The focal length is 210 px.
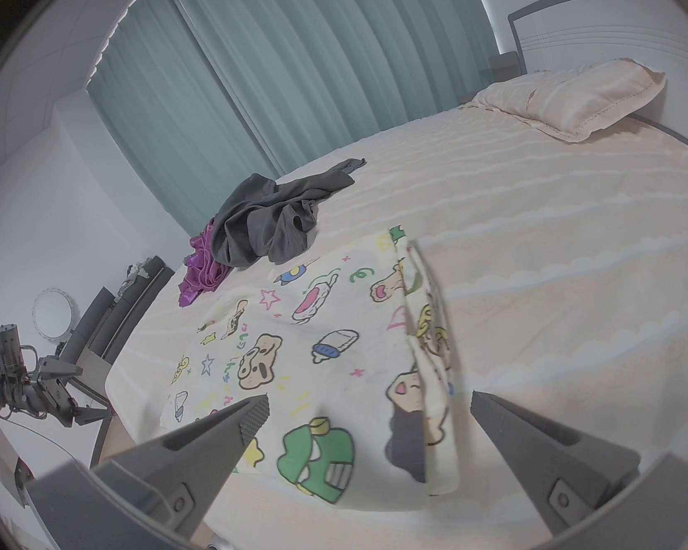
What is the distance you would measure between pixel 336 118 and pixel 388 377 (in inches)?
64.66

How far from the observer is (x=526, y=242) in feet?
0.512

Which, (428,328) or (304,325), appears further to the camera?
(304,325)

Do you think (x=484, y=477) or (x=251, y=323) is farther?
(x=251, y=323)

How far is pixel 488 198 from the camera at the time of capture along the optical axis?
0.225 metres

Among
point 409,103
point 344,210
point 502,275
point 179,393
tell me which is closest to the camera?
point 502,275

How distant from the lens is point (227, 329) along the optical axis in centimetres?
20.7

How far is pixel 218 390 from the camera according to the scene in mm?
151

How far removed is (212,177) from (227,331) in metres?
2.134

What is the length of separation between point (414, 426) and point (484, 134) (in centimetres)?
58.6

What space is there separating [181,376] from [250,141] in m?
1.824

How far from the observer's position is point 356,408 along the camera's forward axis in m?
0.099

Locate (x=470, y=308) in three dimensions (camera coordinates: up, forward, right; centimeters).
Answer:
(-2.4, 14.4, 9.5)

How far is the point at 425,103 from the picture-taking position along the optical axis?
112.3cm

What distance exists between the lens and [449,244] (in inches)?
7.96

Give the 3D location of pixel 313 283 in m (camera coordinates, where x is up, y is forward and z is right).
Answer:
(-0.008, 0.204, -0.029)

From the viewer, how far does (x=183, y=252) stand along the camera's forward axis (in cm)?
220.9

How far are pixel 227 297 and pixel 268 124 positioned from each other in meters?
1.660

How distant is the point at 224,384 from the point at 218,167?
2112 millimetres

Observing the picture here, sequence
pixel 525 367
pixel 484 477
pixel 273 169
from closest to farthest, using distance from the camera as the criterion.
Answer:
pixel 484 477 < pixel 525 367 < pixel 273 169

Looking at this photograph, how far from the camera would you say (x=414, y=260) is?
18.0 centimetres

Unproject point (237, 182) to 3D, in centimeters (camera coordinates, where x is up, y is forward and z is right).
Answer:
(82.9, 176.2, -95.1)
